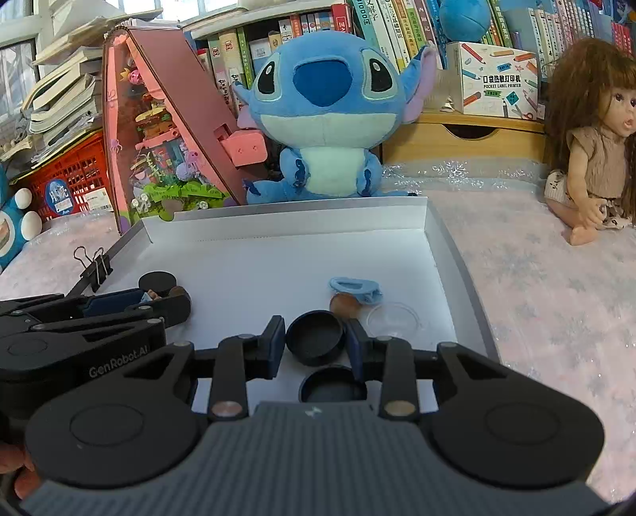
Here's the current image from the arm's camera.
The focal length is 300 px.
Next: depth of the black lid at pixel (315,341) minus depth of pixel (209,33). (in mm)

-141 mm

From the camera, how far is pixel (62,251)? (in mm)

322 mm

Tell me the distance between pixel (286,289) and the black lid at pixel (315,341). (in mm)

72 mm

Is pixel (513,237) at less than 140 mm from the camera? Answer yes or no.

No

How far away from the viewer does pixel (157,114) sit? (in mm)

252 mm

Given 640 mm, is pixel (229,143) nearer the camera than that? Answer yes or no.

Yes

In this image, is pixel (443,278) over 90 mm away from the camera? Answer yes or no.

Yes

